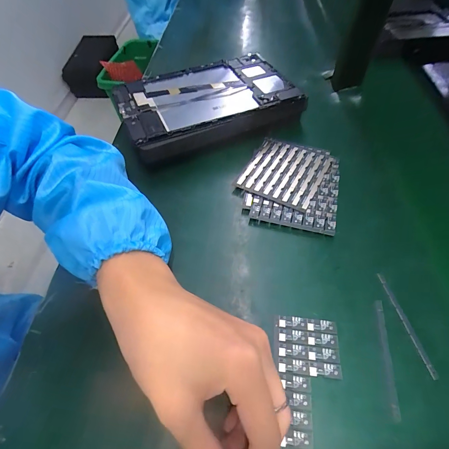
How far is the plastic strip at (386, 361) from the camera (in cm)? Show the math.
Edges: (377, 300), (396, 423)
Actual size ≈ 10.6 cm
Size in pixels = √((396 - 377)² + (423 - 300)²) = 124 px
Focal length ≈ 280 px
Depth = focal length × actual size / size in pixels = 280 × 10.6 / 124 = 23.9 cm
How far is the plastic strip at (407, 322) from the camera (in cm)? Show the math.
Edges: (379, 273), (437, 380)
Actual size ≈ 11.0 cm
Size in pixels = √((437 - 379)² + (380 - 273)²) = 122 px
Depth = focal length × actual size / size in pixels = 280 × 11.0 / 122 = 25.2 cm
